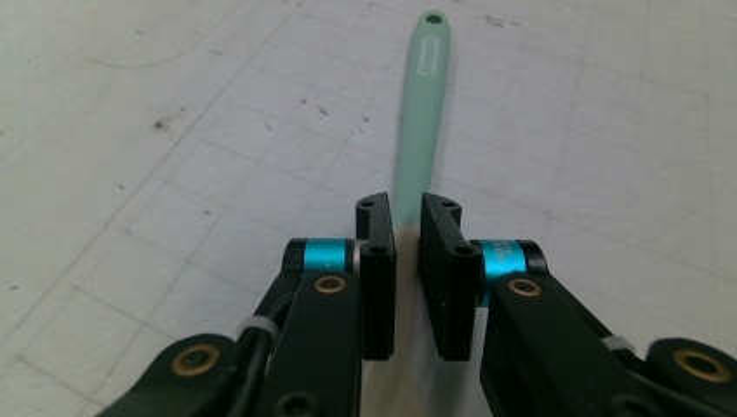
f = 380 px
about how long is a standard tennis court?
a tennis court is about 23.8 metres, or 78 feet, long.
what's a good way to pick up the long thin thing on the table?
grip it across its narrow width
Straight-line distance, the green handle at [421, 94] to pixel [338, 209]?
About 5.6 cm
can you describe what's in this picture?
a black gripper with shiny blue parts is positioned over a utensil with a pale green handle, on a whitish surface marked with faint grid lines and scuffs.
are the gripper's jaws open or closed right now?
slightly open
